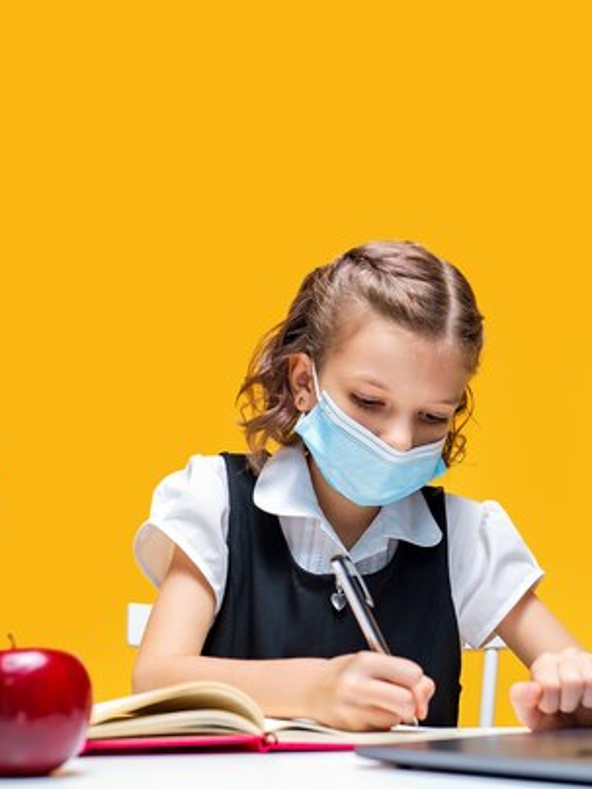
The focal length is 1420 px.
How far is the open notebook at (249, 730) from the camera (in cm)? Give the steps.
Edges: (85, 738), (484, 733)
Actual size ~ 25.2 cm
Size in the image = sqrt((484 - 85)**2 + (738 - 733)**2) = 399 px
Depth = focal length * actual size / size in the image = 1420 * 25.2 / 399 = 89.7 cm
